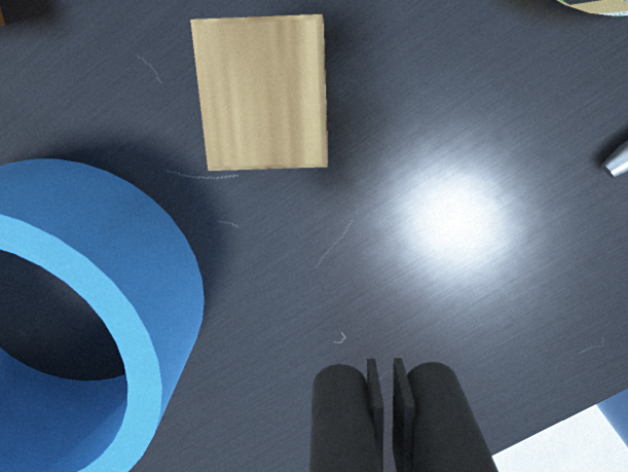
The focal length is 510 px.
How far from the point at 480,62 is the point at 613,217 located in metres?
0.069

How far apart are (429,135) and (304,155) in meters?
0.054

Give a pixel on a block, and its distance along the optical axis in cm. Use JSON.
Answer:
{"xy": [262, 92], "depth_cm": 11.6}

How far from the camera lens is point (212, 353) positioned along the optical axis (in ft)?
0.615

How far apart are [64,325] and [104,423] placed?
4.1 cm

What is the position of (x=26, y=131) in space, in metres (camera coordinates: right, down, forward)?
(-0.090, -0.033, 0.160)

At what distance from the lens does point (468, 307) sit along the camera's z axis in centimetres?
17.8

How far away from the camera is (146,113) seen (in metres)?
0.157

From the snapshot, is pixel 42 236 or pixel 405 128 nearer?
pixel 42 236

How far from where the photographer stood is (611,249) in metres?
0.169

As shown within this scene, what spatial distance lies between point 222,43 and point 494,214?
0.102 m

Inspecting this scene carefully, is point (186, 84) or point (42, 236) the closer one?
point (42, 236)

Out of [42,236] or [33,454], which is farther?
[33,454]

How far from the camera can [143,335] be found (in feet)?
0.424

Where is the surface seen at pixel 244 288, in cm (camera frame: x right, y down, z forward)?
(-2.4, 1.8, 17.8)

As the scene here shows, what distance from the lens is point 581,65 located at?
148 millimetres

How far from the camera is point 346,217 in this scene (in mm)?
167

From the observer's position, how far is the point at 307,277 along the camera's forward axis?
17.5cm
